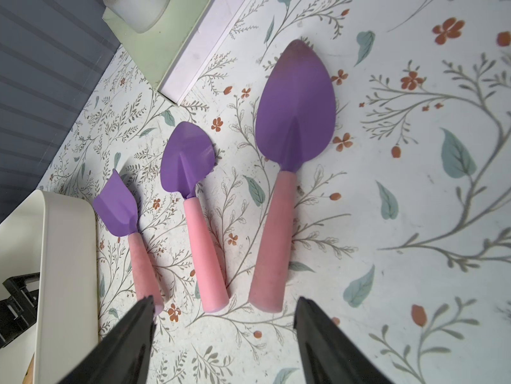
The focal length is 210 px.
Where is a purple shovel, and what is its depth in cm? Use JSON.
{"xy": [295, 120], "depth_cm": 20.0}
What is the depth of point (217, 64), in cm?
27.0
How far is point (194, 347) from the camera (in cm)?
22.3
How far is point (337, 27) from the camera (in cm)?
19.4
